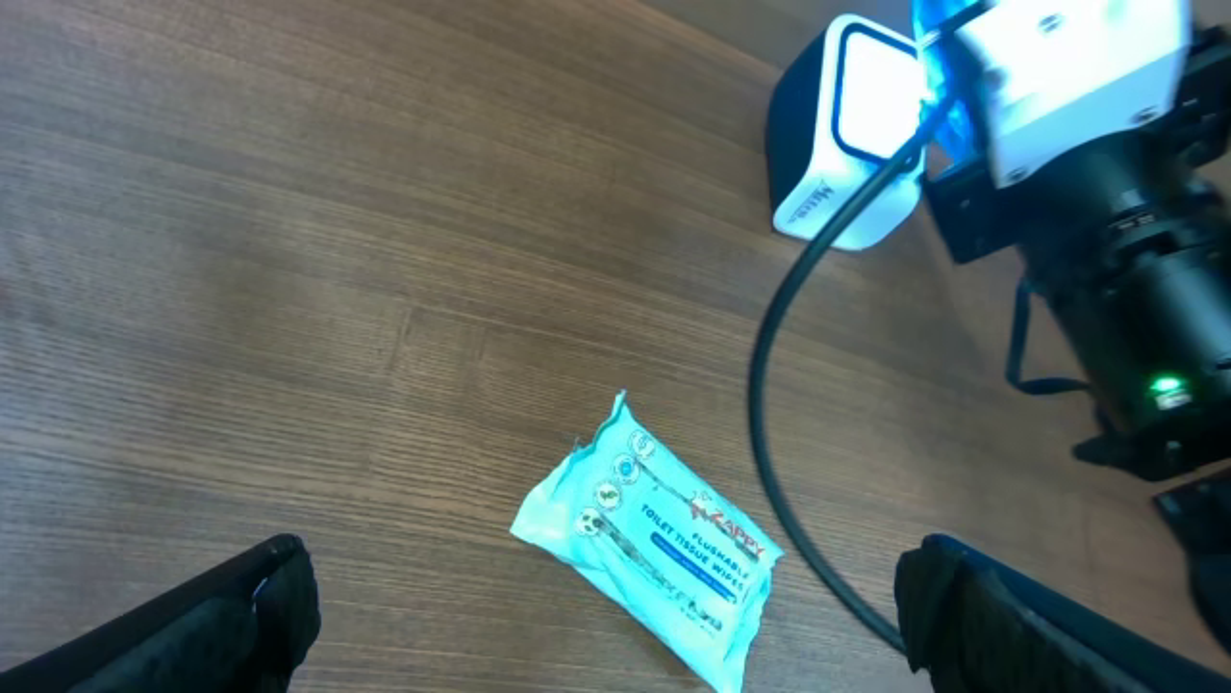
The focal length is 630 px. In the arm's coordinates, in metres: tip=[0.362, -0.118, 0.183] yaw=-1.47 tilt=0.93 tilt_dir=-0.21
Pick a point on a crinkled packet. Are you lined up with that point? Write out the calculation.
Crinkled packet: pixel (626, 516)
Going straight down, the gripper lands at: (431, 599)
Error right in the image ≈ 0.077 m
Error up in the image ≈ 0.035 m
Image right, in the arm's axes = (cos(yaw), sin(yaw)) = (cos(-1.47), sin(-1.47)) = (0.101, -0.995)
Image up, in the arm's axes = (-sin(yaw), cos(yaw)) = (0.995, 0.101)
Move = error right × image right + error up × image up = 0.077 × (0.101, -0.995) + 0.035 × (0.995, 0.101) = (0.043, -0.073) m
Goal = tip + move = (0.362, -0.118) + (0.043, -0.073) = (0.405, -0.191) m
Distance to move = √(0.043² + (-0.073)²) = 0.085 m
Lined up (within 0.02 m)? 0.085 ≥ 0.02, so no
